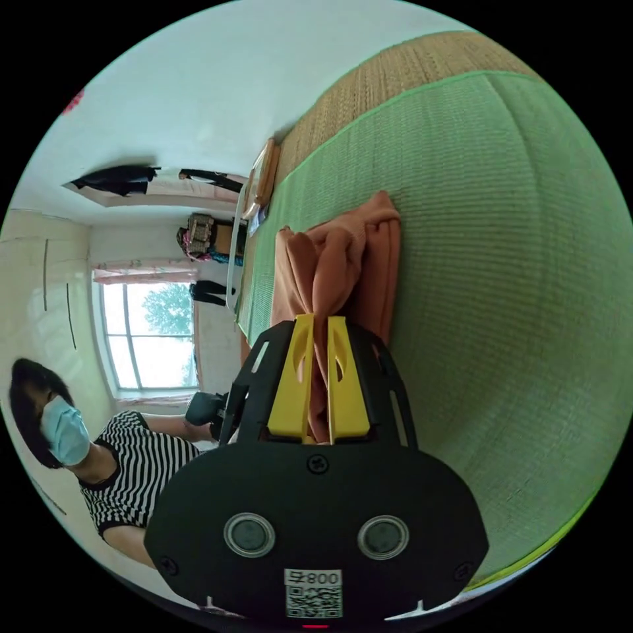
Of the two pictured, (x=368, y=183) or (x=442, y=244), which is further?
(x=368, y=183)

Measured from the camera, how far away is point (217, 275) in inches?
116.18

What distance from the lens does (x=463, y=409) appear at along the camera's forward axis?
0.506 ft

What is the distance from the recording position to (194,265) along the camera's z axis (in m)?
2.63

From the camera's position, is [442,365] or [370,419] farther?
[442,365]

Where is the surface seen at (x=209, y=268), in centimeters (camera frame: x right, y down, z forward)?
(-190.6, -93.0, 281.9)

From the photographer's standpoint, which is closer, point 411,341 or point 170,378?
point 411,341

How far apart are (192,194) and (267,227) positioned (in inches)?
67.22

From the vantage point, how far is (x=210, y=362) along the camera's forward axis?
334.7cm

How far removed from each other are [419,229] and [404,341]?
0.15 metres

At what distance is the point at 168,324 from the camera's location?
2.88 metres

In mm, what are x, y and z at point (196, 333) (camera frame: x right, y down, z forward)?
(-2353, 226, 3094)

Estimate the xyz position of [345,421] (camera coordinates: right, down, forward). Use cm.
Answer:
(1.0, 3.7, 6.3)

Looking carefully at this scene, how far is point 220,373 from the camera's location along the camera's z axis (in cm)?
349.4

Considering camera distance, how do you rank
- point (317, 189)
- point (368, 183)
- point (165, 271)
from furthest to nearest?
point (165, 271) > point (317, 189) > point (368, 183)

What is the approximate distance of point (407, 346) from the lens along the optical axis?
226mm

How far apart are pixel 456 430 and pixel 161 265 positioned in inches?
143.90

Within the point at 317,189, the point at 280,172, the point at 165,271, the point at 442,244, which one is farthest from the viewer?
the point at 165,271

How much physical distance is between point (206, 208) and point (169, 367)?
10.637 ft

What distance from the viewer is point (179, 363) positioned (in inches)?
125.18

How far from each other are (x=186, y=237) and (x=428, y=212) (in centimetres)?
286.2

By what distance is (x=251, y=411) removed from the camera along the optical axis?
0.06m

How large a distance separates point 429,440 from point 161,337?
4.22 metres
